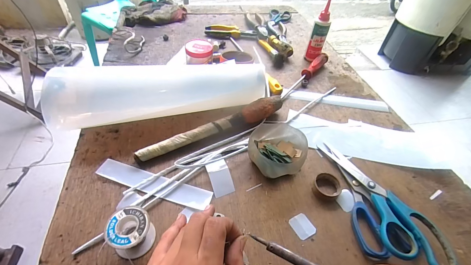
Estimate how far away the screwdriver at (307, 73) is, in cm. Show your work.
Edge pixels: (325, 53), (284, 99)
Real size across the line of sight ≈ 15.2 cm
Size in the image = √((325 - 284)² + (99 - 53)²) = 62 px
Focal length ≈ 240 px
Distance = focal length · real size / size in the image = 240 · 15.2 / 62 = 58.8 cm
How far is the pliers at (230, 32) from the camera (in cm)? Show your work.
Edge pixels: (204, 30), (257, 34)
Real size across the line of sight ≈ 16.1 cm
Size in the image = √((257 - 204)² + (34 - 30)²) = 53 px
Distance = focal length · real size / size in the image = 240 · 16.1 / 53 = 72.9 cm
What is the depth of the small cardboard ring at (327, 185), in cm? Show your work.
Edge pixels: (312, 188), (341, 188)
Real size across the line of sight ≈ 4.6 cm
Size in the image = 341 - 312 = 29 px
Distance = focal length · real size / size in the image = 240 · 4.6 / 29 = 38.1 cm
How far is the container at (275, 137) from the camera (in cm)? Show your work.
Edge pixels: (247, 150), (308, 150)
Real size across the line of sight ≈ 10.1 cm
Size in the image = 308 - 247 = 61 px
Distance = focal length · real size / size in the image = 240 · 10.1 / 61 = 39.7 cm
